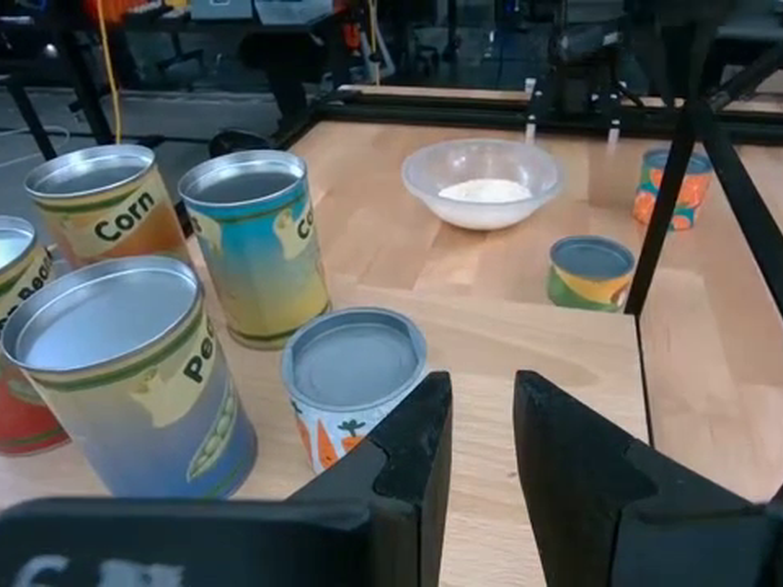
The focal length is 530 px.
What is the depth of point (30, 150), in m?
2.975
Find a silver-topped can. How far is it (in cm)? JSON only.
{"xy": [108, 339], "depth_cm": 18.9}
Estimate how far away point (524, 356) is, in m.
0.308
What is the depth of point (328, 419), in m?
0.207
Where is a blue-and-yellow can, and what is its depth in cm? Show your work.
Location: (247, 188)
Edge pixels: (208, 267), (314, 229)
Size in pixels = √((314 - 208)² + (267 - 229)²) = 113 px
Real size ≈ 6.0 cm
Distance = focal length · real size / size in pixels = 530 · 6.0 / 113 = 28.1 cm
